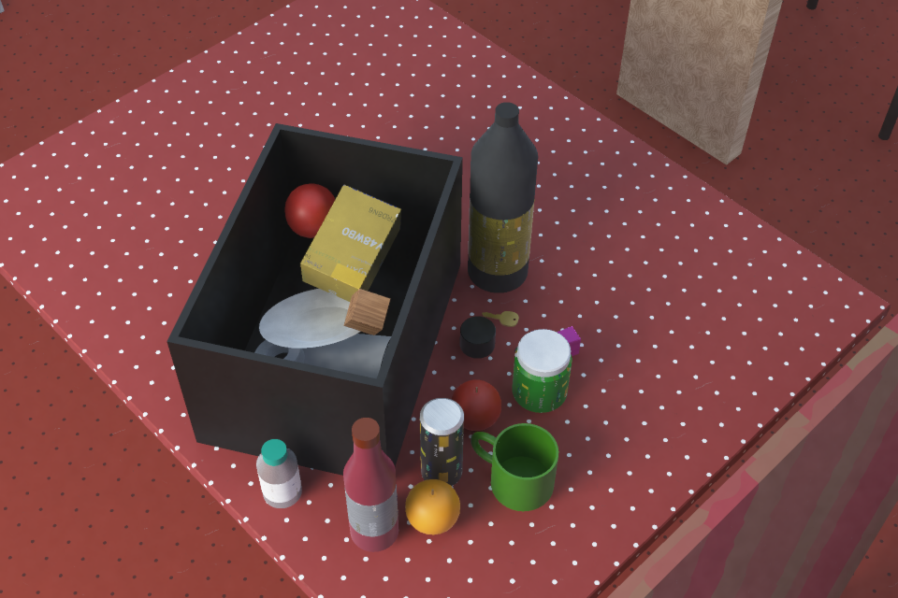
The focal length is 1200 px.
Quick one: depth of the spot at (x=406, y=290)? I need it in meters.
roughly 1.72 m

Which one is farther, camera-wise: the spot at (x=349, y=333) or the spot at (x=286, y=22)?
the spot at (x=286, y=22)

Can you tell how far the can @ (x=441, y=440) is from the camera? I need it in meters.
roughly 1.43 m

